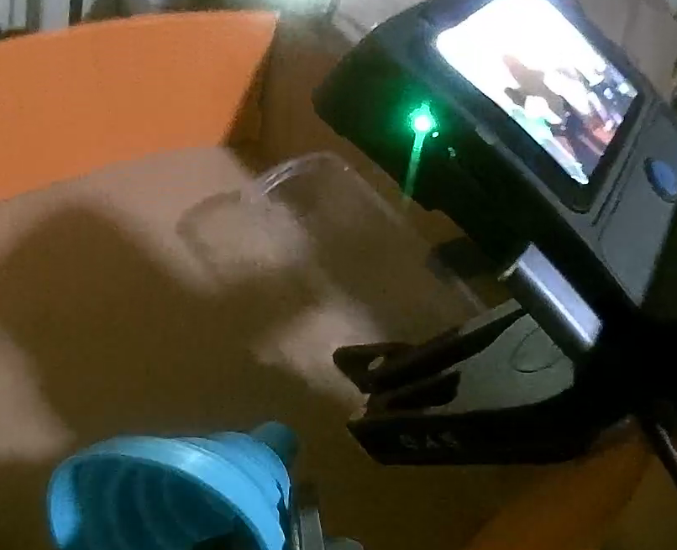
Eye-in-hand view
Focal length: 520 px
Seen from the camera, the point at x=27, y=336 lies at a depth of 197mm.
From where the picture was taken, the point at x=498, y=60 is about 96mm away.
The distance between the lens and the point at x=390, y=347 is 188mm.
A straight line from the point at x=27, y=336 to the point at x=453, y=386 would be 179mm long.
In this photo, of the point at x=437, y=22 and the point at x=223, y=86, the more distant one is the point at x=223, y=86.
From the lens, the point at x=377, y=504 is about 208mm away.
